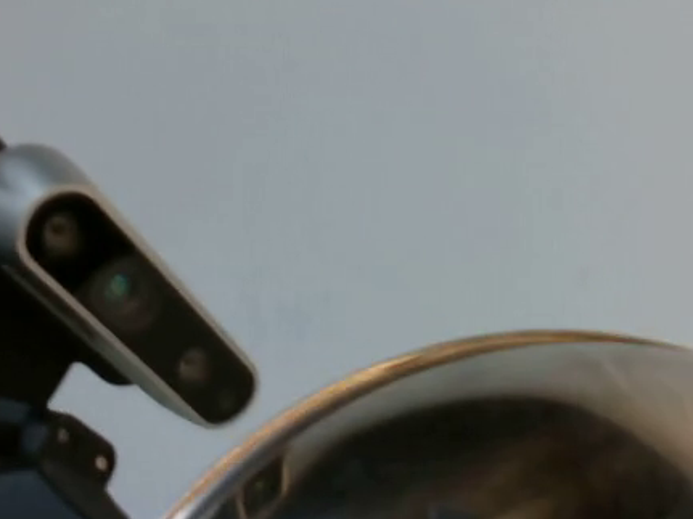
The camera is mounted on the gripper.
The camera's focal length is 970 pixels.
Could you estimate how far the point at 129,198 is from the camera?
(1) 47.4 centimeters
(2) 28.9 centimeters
1
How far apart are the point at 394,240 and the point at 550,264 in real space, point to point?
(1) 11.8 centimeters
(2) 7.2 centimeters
2
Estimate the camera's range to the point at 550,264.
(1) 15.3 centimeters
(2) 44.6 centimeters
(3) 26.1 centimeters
2
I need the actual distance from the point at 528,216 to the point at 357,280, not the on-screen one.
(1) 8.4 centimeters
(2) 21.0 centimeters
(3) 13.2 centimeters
1
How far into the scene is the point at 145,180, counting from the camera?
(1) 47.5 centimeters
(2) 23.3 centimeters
1
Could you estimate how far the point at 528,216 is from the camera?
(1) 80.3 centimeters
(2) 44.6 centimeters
2
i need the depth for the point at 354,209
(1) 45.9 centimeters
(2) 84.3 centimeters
1
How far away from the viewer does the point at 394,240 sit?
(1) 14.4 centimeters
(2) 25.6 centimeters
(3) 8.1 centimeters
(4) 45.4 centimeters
4
